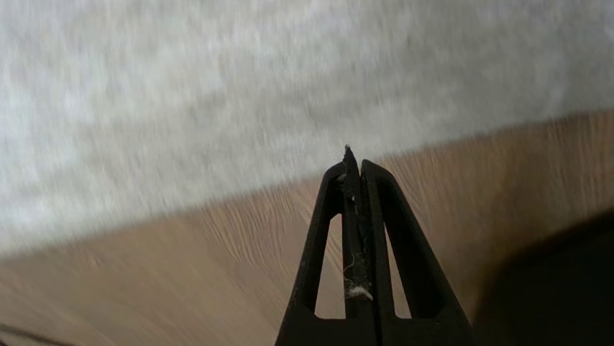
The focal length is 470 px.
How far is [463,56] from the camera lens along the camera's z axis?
36.9cm

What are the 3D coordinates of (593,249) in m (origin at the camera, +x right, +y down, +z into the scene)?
(0.291, 0.078, 0.463)

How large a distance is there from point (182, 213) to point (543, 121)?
0.378m

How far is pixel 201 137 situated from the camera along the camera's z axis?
0.434m

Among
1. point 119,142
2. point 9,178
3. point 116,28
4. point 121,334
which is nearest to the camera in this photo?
point 116,28

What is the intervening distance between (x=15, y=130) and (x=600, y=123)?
0.537m

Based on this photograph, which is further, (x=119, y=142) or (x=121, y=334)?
(x=121, y=334)

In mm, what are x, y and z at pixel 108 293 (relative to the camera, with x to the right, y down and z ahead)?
(-274, 167, 639)

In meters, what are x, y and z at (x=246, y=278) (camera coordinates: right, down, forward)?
(-0.078, 0.139, 0.604)

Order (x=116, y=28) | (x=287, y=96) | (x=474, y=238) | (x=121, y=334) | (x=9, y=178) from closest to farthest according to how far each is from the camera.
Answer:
(x=116, y=28) → (x=287, y=96) → (x=9, y=178) → (x=474, y=238) → (x=121, y=334)

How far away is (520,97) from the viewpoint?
392 millimetres

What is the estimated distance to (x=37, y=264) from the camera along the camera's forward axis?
0.596 m

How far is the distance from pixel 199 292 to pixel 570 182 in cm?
47.1

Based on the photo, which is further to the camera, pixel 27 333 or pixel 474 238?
pixel 27 333

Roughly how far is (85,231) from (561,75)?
1.674 ft

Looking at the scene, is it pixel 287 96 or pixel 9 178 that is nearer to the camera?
pixel 287 96

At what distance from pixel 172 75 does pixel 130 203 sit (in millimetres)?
178

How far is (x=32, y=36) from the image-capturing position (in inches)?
14.47

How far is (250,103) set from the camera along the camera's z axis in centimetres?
40.6

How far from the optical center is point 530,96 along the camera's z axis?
391mm

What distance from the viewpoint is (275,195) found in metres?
0.495

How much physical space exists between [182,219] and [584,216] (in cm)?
45.2

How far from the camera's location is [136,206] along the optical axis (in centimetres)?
50.6
